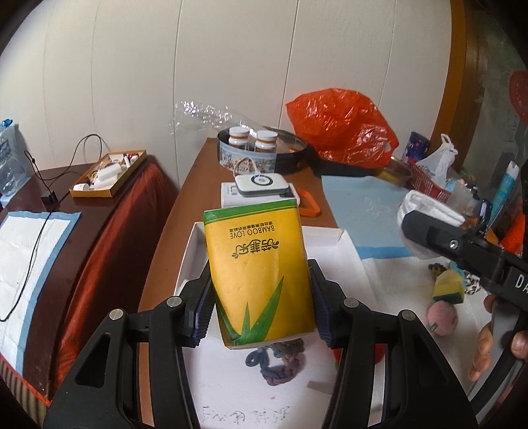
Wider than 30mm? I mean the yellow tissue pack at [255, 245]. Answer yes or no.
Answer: yes
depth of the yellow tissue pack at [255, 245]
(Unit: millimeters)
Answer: ~95mm
